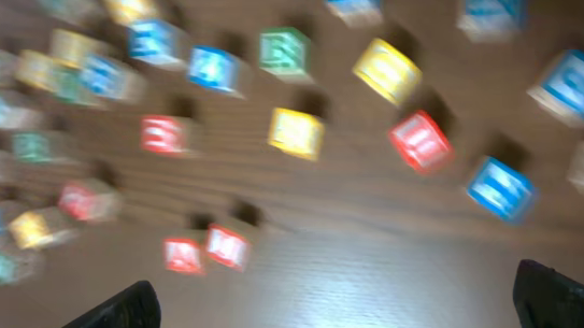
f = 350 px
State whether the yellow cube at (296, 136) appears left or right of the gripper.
Left.
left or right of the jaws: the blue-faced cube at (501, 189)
Right.
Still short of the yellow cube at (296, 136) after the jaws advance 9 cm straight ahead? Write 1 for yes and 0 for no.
1
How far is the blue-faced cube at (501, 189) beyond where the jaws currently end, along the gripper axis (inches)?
Around 5.4 in.
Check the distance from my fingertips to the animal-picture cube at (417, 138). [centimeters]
Around 17.5 cm.
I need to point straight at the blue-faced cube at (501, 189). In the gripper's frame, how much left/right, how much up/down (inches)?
Right by 4.7 in, then down by 1.5 in.
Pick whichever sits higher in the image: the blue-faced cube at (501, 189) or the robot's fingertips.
The blue-faced cube at (501, 189).
